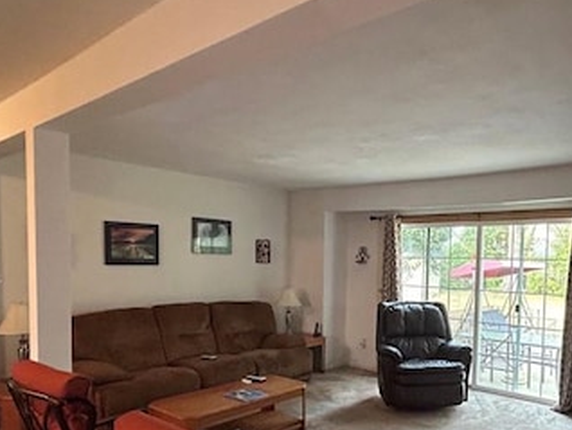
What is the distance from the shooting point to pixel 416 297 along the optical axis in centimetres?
570

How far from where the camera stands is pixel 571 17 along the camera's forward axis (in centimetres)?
166

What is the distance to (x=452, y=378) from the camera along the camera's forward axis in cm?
426

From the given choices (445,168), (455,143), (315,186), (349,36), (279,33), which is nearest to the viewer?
(279,33)

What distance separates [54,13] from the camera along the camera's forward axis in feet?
6.84

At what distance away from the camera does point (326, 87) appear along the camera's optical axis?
8.40 feet

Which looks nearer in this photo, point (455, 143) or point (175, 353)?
point (455, 143)

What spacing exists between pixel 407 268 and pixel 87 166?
347 cm

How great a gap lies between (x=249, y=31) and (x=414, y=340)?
4.02 metres

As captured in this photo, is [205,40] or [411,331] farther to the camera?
[411,331]

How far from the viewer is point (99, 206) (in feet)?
16.8

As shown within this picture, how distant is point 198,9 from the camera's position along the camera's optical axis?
1.74 m

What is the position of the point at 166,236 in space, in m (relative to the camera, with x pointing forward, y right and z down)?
(5.54, -1.18, 0.27)

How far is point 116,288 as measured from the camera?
5.15m

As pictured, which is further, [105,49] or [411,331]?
[411,331]

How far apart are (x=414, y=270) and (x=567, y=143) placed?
110 inches

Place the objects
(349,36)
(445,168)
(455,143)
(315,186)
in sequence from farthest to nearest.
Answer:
(315,186)
(445,168)
(455,143)
(349,36)

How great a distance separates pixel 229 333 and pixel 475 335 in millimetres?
2710

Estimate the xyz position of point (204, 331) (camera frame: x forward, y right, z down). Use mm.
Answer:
(5312, -809, 1253)

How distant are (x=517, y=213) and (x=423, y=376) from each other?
1898mm

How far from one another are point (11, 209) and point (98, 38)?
274 centimetres

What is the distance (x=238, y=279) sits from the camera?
612 cm

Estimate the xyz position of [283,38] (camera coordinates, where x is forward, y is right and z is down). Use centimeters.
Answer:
(156, 1, -50)
